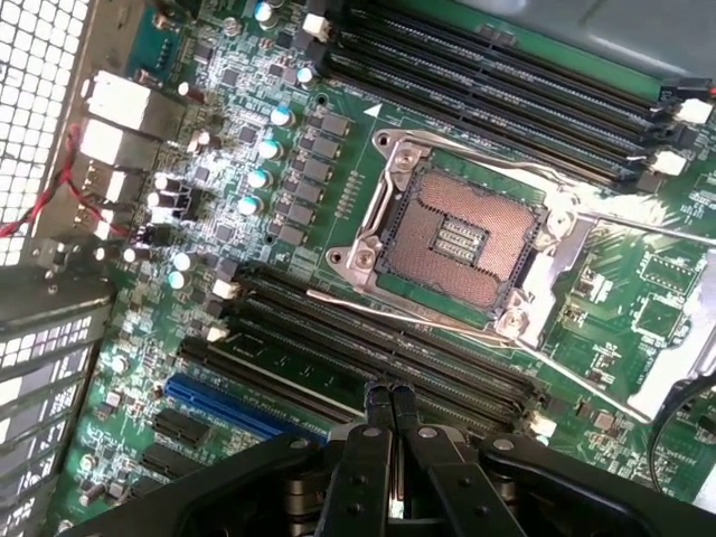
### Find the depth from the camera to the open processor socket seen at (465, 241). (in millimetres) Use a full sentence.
Measured from the camera, the open processor socket seen at (465, 241) is 191 mm away.

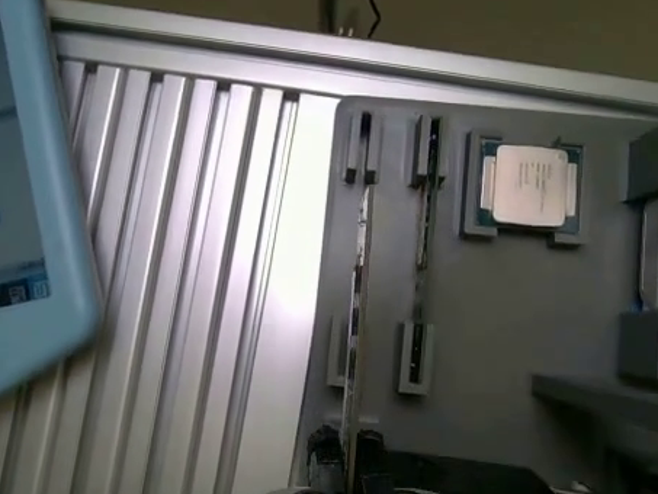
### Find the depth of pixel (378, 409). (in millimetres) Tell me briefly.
Measured from the camera, pixel (378, 409) is 297 mm away.

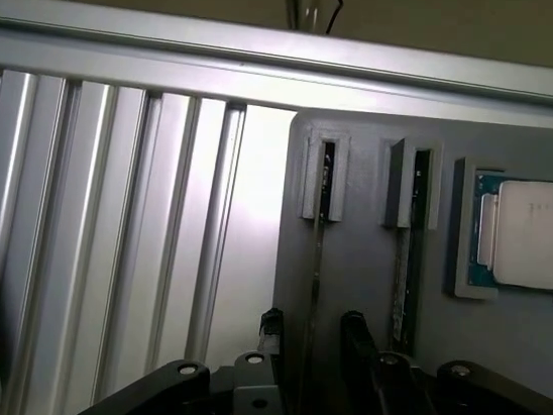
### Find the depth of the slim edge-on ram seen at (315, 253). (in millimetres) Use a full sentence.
Measured from the camera, the slim edge-on ram seen at (315, 253) is 165 mm away.

